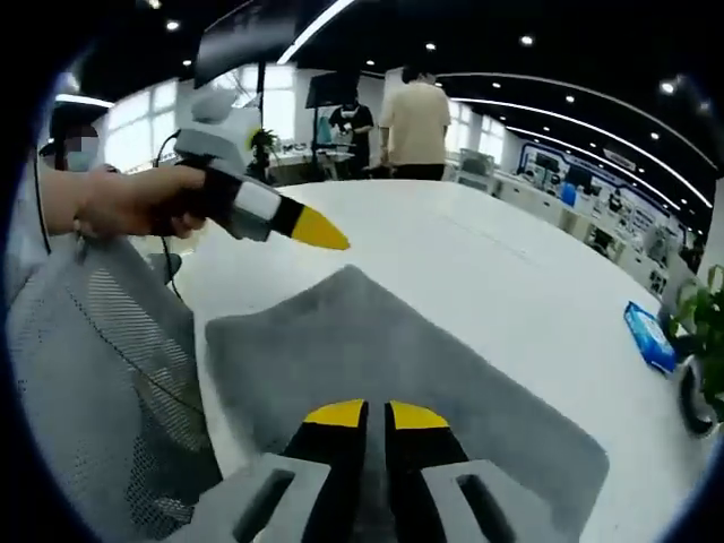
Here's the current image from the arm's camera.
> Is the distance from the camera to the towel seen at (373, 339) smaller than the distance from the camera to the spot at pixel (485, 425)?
no
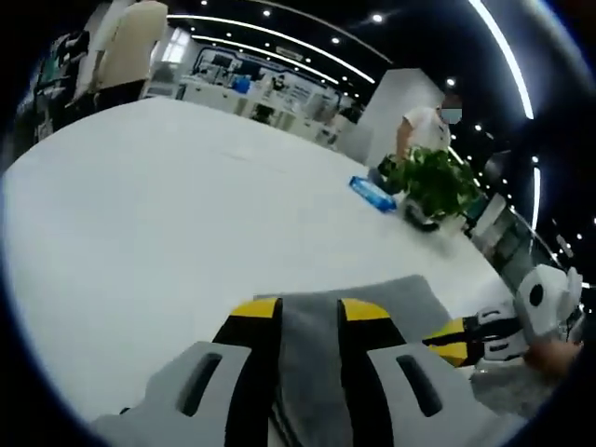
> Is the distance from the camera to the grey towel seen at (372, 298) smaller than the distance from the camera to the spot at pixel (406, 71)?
yes
